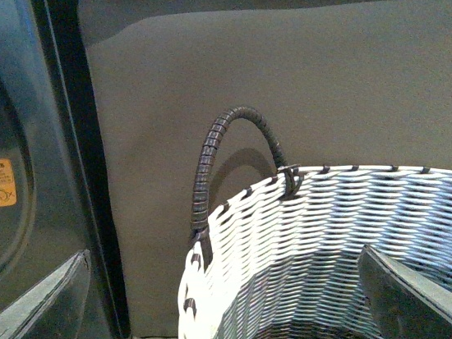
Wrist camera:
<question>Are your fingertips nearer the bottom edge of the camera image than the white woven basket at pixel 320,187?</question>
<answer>yep</answer>
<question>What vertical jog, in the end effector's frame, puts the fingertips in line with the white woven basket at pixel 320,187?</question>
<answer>11.1 centimetres down</answer>
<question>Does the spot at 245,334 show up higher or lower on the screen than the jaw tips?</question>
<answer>lower</answer>
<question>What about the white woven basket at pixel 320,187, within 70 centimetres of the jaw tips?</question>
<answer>yep</answer>
